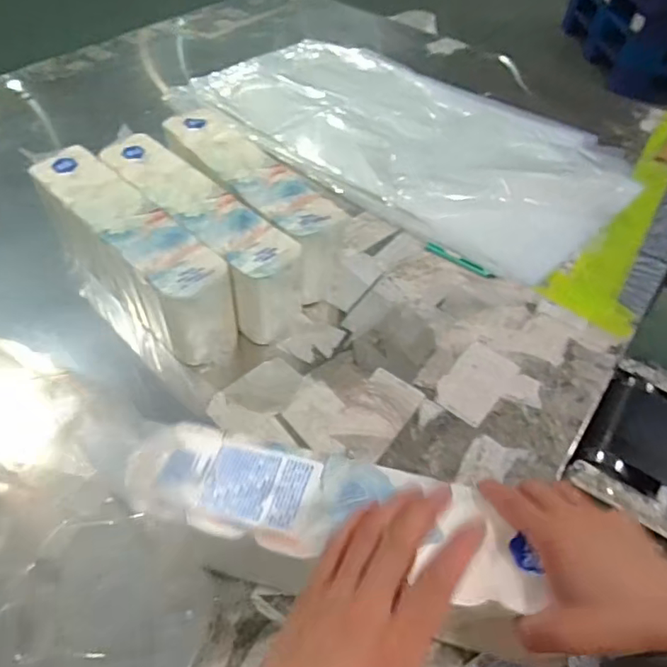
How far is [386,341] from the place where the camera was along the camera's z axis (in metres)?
0.767

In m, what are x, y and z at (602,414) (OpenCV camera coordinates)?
(0.362, 0.109, 0.717)

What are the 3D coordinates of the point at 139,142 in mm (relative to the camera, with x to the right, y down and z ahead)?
(-301, -297, 830)

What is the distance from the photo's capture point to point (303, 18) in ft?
5.062

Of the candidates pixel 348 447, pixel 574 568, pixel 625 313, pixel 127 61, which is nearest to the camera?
pixel 574 568

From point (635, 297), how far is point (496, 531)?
2.051 ft

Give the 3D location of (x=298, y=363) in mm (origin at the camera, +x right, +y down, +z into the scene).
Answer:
(-49, 42, 739)

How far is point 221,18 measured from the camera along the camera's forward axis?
5.128 ft

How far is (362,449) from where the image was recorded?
2.159ft

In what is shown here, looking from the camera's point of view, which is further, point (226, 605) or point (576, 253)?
point (576, 253)

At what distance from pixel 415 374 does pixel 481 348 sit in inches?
4.49

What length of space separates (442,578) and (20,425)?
23.94 inches

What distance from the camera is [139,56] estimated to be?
135.8 cm

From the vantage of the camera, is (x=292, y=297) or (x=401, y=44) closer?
(x=292, y=297)

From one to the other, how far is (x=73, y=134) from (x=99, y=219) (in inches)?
20.64

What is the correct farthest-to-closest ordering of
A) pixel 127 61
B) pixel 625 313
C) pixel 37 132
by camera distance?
pixel 127 61
pixel 37 132
pixel 625 313

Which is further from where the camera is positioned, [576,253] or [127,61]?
[127,61]

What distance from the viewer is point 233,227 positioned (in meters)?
0.717

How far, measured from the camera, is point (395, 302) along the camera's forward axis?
2.670ft

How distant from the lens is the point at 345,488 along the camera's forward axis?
0.445 meters

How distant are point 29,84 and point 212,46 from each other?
497mm

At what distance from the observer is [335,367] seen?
0.739m

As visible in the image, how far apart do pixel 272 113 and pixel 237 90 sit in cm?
11.0
